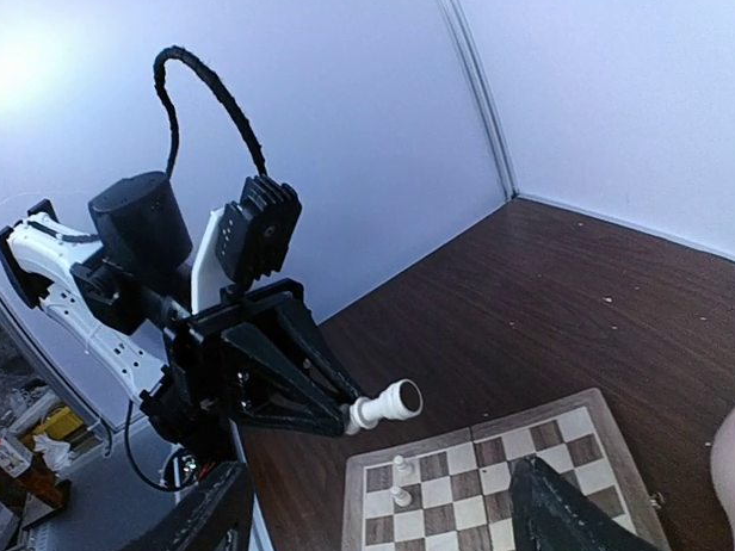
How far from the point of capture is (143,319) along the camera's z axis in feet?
0.98

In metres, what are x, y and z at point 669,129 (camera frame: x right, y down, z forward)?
(0.443, -0.213, 0.451)

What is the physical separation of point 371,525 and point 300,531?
0.10m

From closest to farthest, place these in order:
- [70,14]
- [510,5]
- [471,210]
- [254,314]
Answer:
1. [254,314]
2. [70,14]
3. [510,5]
4. [471,210]

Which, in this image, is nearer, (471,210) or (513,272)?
(513,272)

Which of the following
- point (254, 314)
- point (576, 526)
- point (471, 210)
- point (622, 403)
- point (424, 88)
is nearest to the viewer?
point (576, 526)

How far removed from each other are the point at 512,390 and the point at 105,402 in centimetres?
71.5

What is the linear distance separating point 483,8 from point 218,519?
0.84 m

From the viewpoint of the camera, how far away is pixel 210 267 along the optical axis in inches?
8.57

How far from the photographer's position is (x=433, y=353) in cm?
55.0

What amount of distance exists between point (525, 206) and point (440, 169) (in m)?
0.19

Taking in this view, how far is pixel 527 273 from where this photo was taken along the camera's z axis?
0.61 metres

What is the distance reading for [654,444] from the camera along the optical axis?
0.998 ft

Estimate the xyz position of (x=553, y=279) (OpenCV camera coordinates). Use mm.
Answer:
(282, 7, 572)

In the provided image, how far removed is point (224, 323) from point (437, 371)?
0.36 m

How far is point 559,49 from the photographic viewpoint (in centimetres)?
55.3

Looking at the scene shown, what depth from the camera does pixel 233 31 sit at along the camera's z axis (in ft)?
1.83

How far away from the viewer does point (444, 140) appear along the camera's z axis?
79.3 centimetres

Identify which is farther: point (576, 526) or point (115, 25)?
point (115, 25)

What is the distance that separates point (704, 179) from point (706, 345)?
10.03 inches

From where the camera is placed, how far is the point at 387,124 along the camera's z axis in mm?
730

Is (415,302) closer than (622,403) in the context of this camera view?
No

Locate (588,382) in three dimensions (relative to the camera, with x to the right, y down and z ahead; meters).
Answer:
(0.251, 0.123, 0.403)
